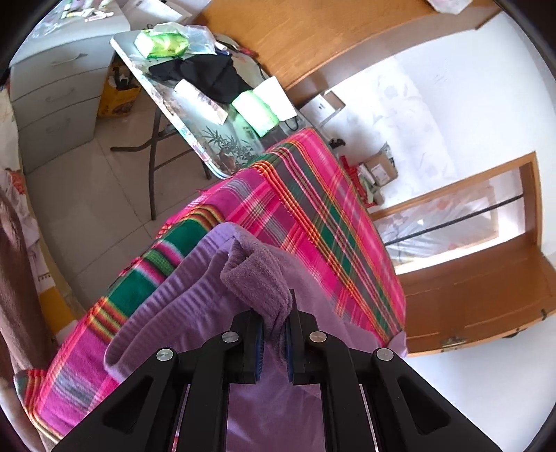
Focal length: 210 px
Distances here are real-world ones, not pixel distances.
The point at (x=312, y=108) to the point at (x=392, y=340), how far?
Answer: approximately 51 in
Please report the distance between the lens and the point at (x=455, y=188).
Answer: approximately 43 in
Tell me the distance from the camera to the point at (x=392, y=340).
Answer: approximately 21 in
